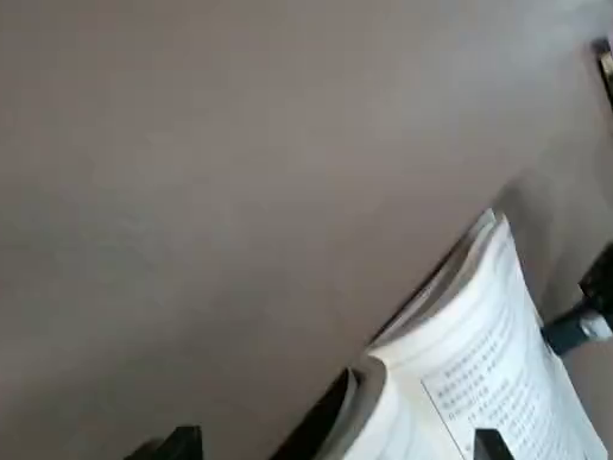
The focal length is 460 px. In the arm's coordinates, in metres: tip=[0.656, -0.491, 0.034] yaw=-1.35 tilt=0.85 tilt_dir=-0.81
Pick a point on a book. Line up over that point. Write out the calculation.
Book: pixel (462, 363)
Where the gripper would land: (341, 435)
Offset right in the image ~ 0.082 m
Offset up in the image ~ 0.031 m
Image right, in the arm's axes = (cos(yaw), sin(yaw)) = (cos(-1.35), sin(-1.35)) = (0.219, -0.976)
Image up, in the arm's axes = (-sin(yaw), cos(yaw)) = (0.976, 0.219)
Move = offset right * image right + offset up * image up = 0.082 * (0.219, -0.976) + 0.031 * (0.976, 0.219) = (0.048, -0.073) m
New position = tip + move = (0.656, -0.491) + (0.048, -0.073) = (0.704, -0.564) m
Distance to move = sqrt(0.048**2 + (-0.073)**2) = 0.087 m
Lined up to begin with (within 0.02 m)? 0.087 >= 0.02, so no
